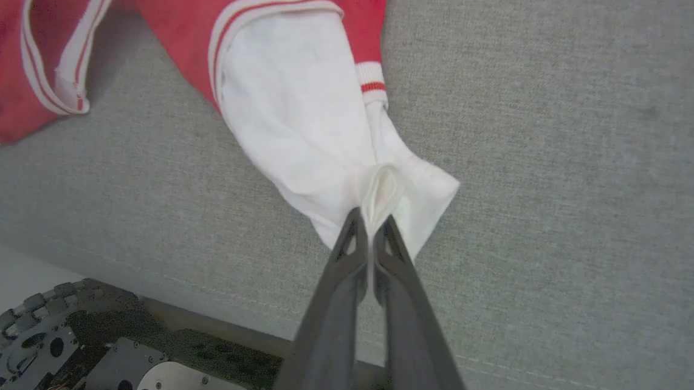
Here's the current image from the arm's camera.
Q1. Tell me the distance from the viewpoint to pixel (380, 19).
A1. Its depth is about 0.133 m.

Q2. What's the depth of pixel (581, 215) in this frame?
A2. About 0.118 m.

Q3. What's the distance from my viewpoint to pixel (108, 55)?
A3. 0.172 m from the camera.

